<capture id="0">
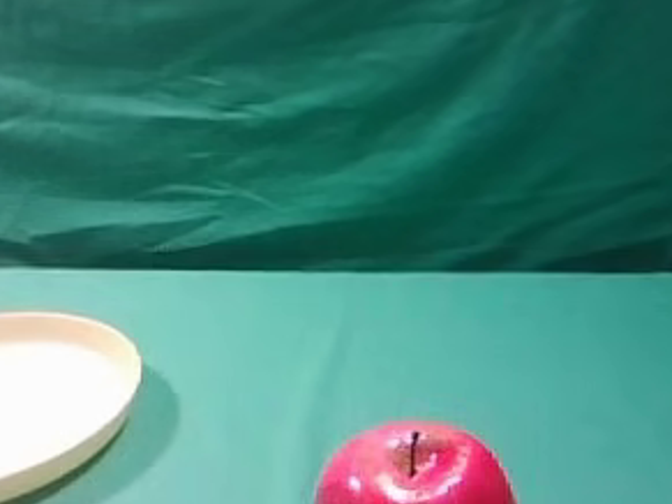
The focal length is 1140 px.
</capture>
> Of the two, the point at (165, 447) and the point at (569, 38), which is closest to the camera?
The point at (165, 447)
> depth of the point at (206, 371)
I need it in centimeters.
Approx. 64.1 centimetres
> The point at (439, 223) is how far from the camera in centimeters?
Approx. 75.8 centimetres
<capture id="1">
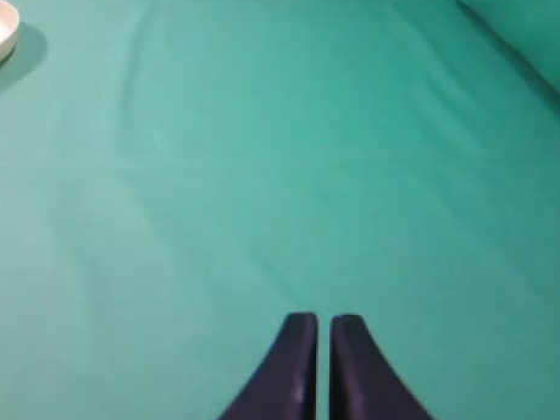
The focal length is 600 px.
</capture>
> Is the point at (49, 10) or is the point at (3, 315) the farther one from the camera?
The point at (49, 10)
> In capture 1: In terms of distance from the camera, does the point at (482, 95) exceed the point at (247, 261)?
Yes
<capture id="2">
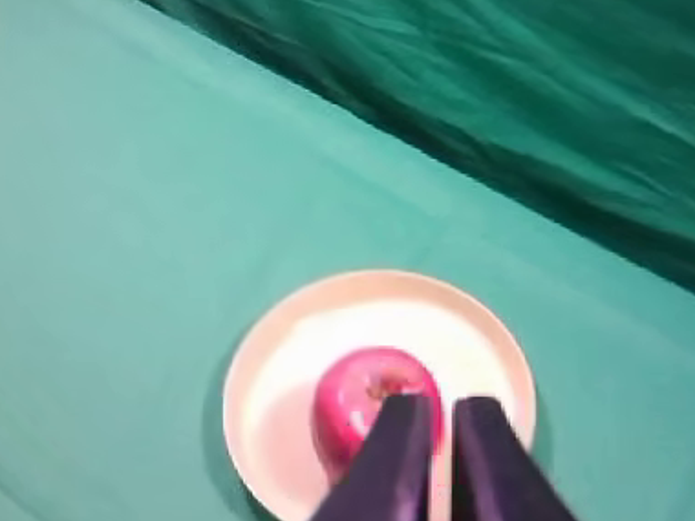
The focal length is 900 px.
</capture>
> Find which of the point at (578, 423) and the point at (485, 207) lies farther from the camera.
The point at (485, 207)
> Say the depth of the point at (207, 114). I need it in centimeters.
Approx. 72.1 centimetres
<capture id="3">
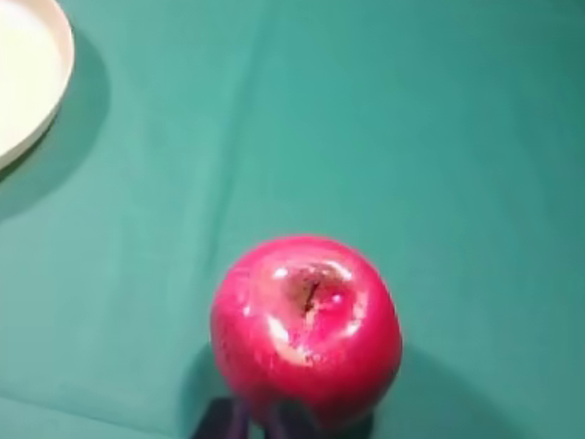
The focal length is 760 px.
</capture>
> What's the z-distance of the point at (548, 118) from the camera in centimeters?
Approx. 43.8 centimetres
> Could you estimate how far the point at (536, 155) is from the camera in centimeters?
Approx. 42.2 centimetres
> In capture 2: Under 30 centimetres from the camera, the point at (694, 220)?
No
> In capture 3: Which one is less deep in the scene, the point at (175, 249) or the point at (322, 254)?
The point at (322, 254)
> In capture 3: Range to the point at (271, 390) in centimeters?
Approx. 27.8 centimetres
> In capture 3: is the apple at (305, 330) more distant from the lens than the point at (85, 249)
No
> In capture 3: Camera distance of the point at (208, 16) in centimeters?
Approx. 47.9 centimetres
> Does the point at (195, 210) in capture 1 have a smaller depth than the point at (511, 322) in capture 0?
Yes
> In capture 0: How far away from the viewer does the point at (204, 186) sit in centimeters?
Approx. 78.1 centimetres
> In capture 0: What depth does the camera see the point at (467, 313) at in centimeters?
Approx. 68.1 centimetres
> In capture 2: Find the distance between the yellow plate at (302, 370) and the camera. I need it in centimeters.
Approx. 57.8 centimetres
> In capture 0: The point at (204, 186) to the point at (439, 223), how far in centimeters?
Approx. 16.2 centimetres
